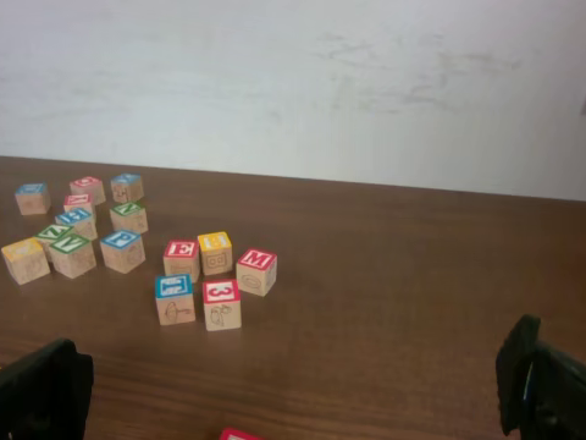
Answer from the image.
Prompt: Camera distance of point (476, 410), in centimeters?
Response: 28.5 cm

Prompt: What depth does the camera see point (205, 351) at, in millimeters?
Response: 317 mm

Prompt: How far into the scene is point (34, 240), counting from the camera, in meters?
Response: 0.386 m

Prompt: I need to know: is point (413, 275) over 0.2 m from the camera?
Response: yes

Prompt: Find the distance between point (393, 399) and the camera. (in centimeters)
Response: 28.9 cm

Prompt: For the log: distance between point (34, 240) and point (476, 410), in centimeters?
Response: 42.0 cm

